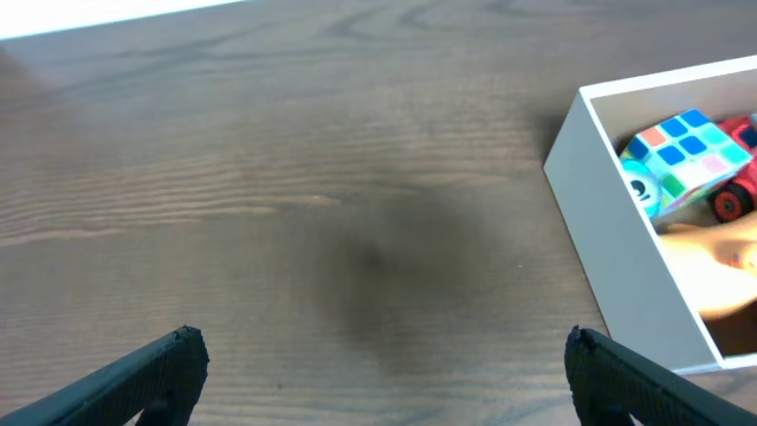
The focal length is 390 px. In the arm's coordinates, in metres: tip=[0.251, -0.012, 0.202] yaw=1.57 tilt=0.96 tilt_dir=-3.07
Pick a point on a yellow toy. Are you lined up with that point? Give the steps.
Yellow toy: at (711, 253)
Going straight down, the gripper lands at: (408, 398)
Gap right in the image: about 0.194 m
Gap up in the image: about 0.078 m
Image right, in the arm's axes = (cos(yaw), sin(yaw)) = (cos(1.57), sin(1.57)) = (0.001, 1.000)
Image up, in the arm's axes = (-sin(yaw), cos(yaw)) = (-1.000, 0.001)
Move = gap right * image right + gap up * image up = 0.194 * (0.001, 1.000) + 0.078 * (-1.000, 0.001) = (-0.078, 0.194) m
Target = tip + move = (0.251, -0.012) + (-0.078, 0.194) = (0.173, 0.182) m
Length of the move = sqrt((-0.078)^2 + 0.194^2) = 0.209 m
Lined up (within 0.02 m)? 0.209 >= 0.02, so no
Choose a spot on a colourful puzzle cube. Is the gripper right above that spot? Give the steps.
Colourful puzzle cube: at (687, 152)
Going straight down, the gripper lands at: (408, 398)
Gap right in the image: about 0.213 m
Gap up in the image: about 0.161 m
Image right, in the arm's axes = (cos(yaw), sin(yaw)) = (cos(1.57), sin(1.57)) = (0.001, 1.000)
Image up, in the arm's axes = (-sin(yaw), cos(yaw)) = (-1.000, 0.001)
Move = gap right * image right + gap up * image up = 0.213 * (0.001, 1.000) + 0.161 * (-1.000, 0.001) = (-0.161, 0.213) m
Target = tip + move = (0.251, -0.012) + (-0.161, 0.213) = (0.090, 0.201) m
Length of the move = sqrt((-0.161)^2 + 0.213^2) = 0.267 m
Lined up (within 0.02 m)? 0.267 >= 0.02, so no
